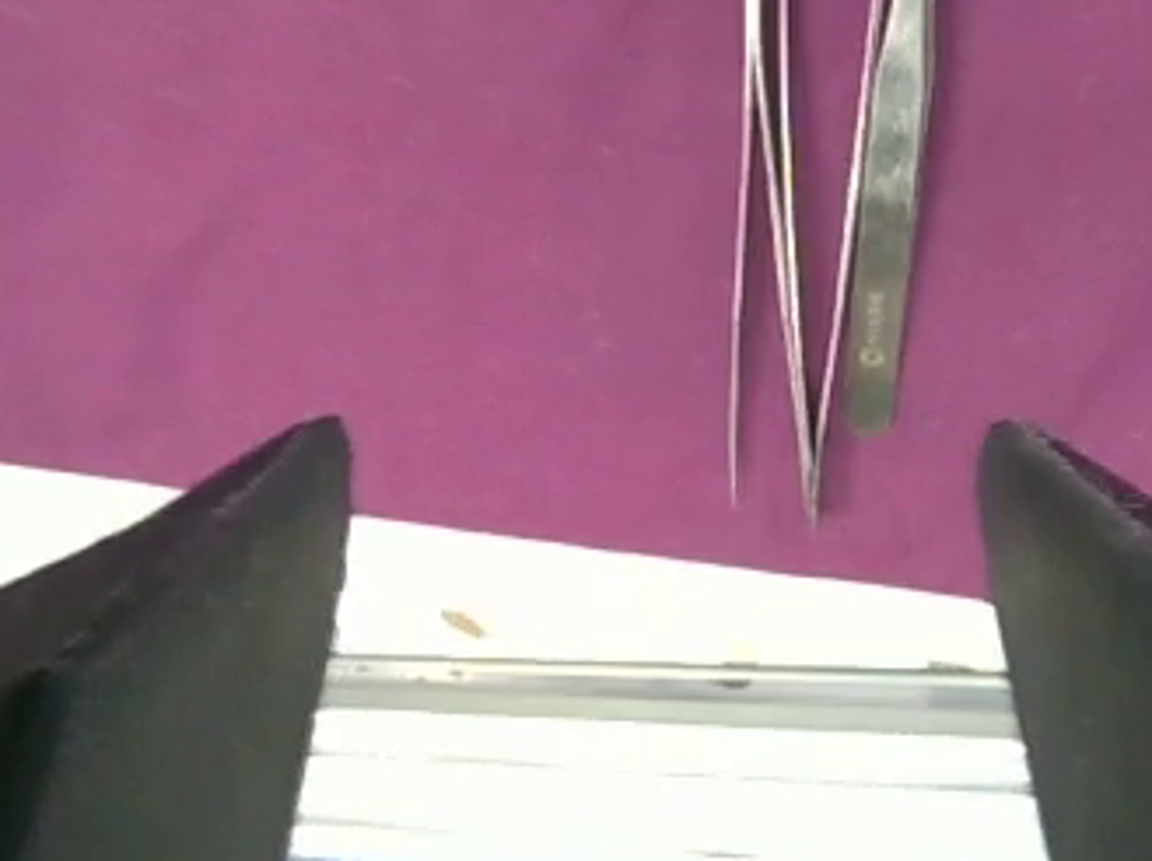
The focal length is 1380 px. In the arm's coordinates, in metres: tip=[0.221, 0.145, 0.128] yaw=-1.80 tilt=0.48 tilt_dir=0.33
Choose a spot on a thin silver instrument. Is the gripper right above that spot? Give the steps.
Thin silver instrument: at (908, 43)
Spot straight below the gripper: (837, 107)
Gap right in the picture: about 0.012 m
Gap up in the picture: about 0.014 m
Picture right, in the arm's axes = (cos(yaw), sin(yaw)) = (cos(-1.80), sin(-1.80)) = (-0.227, -0.974)
Picture up, in the arm's axes = (-sin(yaw), cos(yaw)) = (0.974, -0.227)
Move = gap right * picture right + gap up * picture up = 0.012 * (-0.227, -0.974) + 0.014 * (0.974, -0.227) = (0.011, -0.015) m
Goal = tip + move = (0.221, 0.145) + (0.011, -0.015) = (0.232, 0.130) m
Distance to move = sqrt(0.011^2 + (-0.015)^2) = 0.019 m
Lined up (within 0.02 m)? 0.019 < 0.02, so yes
